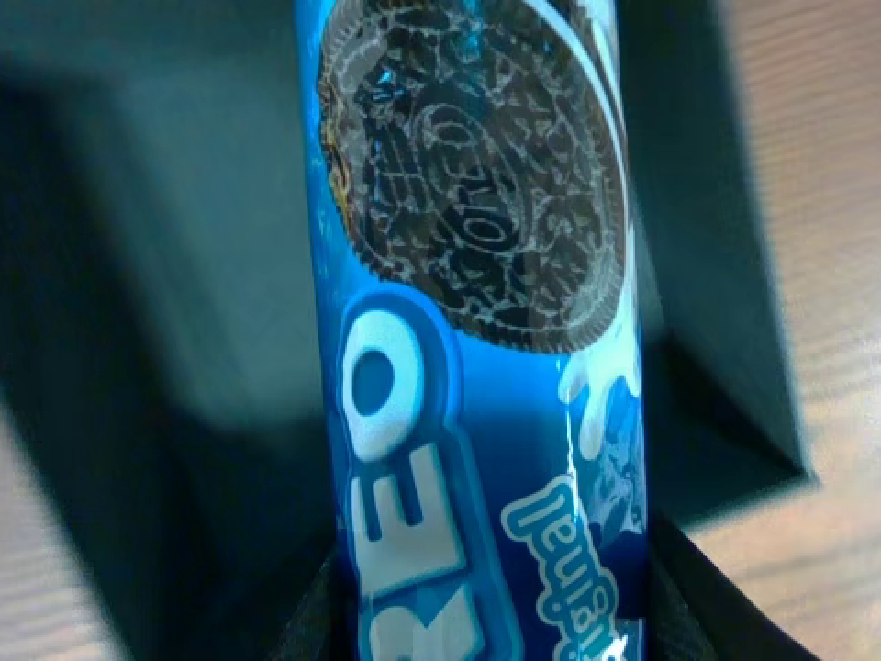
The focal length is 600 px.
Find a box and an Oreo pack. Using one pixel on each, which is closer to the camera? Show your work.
Box: pixel (101, 134), depth: about 19.2 cm
Oreo pack: pixel (468, 173), depth: about 6.7 cm
Depths: 6.7 < 19.2
Answer: Oreo pack
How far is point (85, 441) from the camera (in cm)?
16.1
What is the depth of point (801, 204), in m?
0.240
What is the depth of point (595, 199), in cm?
7.1
